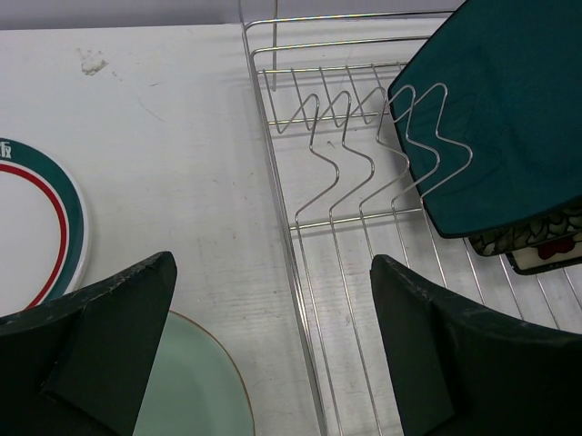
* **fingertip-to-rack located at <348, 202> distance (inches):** 8.6
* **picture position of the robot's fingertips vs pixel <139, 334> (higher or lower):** higher
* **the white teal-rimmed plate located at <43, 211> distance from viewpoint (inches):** 12.1
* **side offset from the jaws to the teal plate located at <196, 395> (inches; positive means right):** -2.5
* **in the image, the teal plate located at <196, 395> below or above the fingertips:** below
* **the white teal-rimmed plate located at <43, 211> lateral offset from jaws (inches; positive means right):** -8.1
